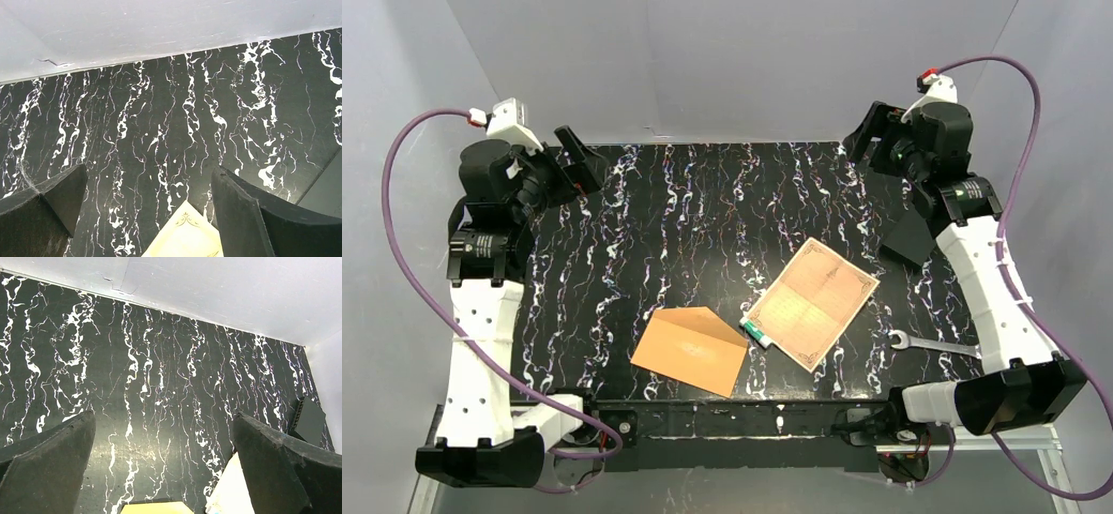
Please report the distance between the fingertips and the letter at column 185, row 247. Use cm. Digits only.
33.1
